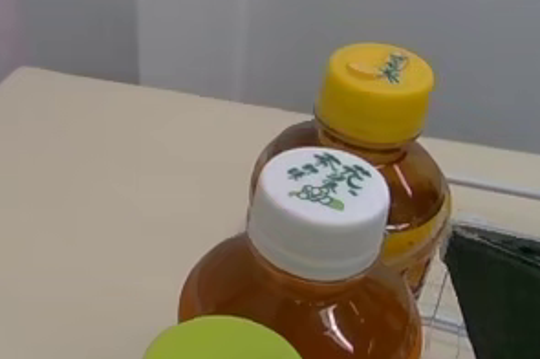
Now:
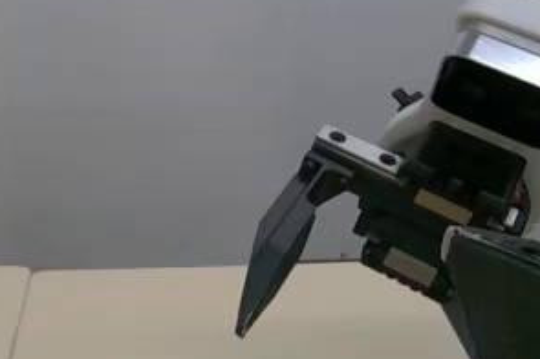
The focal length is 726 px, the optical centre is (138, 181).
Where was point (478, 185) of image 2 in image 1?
out of view
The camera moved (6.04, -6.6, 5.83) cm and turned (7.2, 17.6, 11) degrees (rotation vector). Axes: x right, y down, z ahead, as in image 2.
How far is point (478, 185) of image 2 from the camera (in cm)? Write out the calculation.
Match in image 1: out of view, so can't triangulate
Estimated depth: about 21.6 cm
